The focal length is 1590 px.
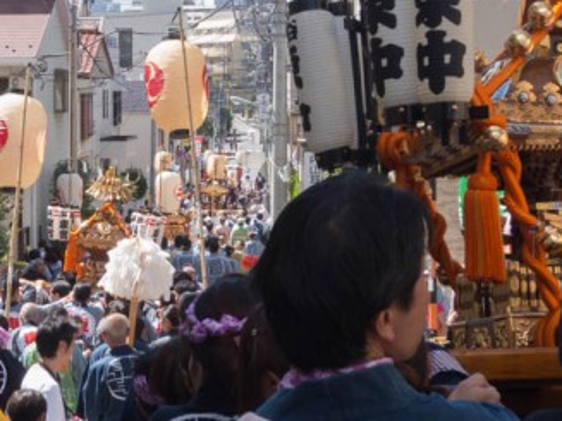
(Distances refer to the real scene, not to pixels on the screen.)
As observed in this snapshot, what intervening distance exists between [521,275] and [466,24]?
142 centimetres

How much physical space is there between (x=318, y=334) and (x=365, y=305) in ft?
0.30

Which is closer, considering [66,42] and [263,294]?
[263,294]

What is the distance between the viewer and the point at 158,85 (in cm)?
2248

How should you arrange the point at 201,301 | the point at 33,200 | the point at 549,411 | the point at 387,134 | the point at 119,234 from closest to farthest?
the point at 549,411, the point at 201,301, the point at 387,134, the point at 119,234, the point at 33,200

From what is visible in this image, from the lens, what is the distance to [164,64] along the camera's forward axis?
22.2 metres

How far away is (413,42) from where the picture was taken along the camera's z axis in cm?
872

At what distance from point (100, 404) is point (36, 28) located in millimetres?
38441

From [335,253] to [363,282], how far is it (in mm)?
66

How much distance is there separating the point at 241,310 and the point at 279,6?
2229 centimetres

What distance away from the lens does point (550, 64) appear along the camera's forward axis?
916 centimetres

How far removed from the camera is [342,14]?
10136mm

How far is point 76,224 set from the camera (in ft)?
104

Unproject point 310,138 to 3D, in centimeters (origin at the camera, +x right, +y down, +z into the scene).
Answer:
(18, -46, 1000)

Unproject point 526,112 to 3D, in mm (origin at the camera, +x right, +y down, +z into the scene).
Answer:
(1358, -542, 8782)

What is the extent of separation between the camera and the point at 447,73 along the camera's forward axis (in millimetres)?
8500

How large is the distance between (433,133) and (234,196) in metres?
56.7

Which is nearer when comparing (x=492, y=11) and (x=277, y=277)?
(x=277, y=277)

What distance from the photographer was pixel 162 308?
1640 cm

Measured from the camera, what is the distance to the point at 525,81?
29.4 feet

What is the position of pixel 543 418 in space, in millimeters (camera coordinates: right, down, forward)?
(658, 520, 4013)

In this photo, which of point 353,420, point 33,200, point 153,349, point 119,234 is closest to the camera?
point 353,420
